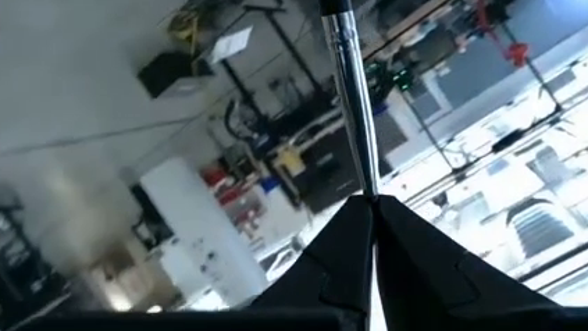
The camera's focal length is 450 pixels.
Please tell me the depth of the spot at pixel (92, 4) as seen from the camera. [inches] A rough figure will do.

85

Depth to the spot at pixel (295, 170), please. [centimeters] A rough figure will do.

304

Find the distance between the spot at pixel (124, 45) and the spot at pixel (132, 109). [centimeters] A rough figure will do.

110

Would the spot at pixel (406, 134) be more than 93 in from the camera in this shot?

Yes

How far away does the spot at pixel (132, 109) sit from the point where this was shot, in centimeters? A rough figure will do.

373

